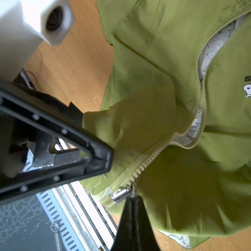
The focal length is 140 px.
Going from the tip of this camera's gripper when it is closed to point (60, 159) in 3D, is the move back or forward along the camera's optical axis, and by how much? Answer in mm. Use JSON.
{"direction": "forward", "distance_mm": 36}

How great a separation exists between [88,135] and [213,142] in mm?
285

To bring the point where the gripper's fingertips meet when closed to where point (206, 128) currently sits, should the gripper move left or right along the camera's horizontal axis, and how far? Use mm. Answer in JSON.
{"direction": "right", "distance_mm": 171}

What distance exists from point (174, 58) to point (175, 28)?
6.3 centimetres

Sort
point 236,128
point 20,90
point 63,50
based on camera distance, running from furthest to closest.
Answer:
point 63,50
point 236,128
point 20,90

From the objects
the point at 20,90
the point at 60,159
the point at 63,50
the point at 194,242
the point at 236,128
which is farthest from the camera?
the point at 63,50

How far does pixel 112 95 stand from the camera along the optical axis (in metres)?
0.33

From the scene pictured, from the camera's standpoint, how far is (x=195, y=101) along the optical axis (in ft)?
0.97

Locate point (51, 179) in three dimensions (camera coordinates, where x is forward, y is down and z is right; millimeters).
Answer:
(79, 28, -40)

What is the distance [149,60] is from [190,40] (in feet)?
0.33

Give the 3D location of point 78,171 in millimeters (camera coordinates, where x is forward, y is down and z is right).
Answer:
(83, 25, -27)

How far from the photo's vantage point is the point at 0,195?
0.07m

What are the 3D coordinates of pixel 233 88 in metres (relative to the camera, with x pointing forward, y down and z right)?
(0.281, -0.073, 0.227)

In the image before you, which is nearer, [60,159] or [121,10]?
[60,159]

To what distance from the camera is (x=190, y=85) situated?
0.988 feet

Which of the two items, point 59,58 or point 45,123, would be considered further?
point 59,58

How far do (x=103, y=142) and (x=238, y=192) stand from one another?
29.1cm

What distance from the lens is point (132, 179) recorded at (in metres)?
0.10

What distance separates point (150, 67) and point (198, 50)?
11.2cm

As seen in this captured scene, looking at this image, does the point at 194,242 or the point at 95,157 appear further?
the point at 194,242

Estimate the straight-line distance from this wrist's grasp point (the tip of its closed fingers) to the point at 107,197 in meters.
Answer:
0.02

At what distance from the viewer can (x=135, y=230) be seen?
0.07m

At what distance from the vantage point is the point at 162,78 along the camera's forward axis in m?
0.29

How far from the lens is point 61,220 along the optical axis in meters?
0.35

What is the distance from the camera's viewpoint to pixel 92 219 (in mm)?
338

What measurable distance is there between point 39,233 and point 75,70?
1.266ft

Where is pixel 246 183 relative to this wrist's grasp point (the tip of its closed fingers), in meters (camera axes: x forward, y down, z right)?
(0.154, 0.051, 0.220)
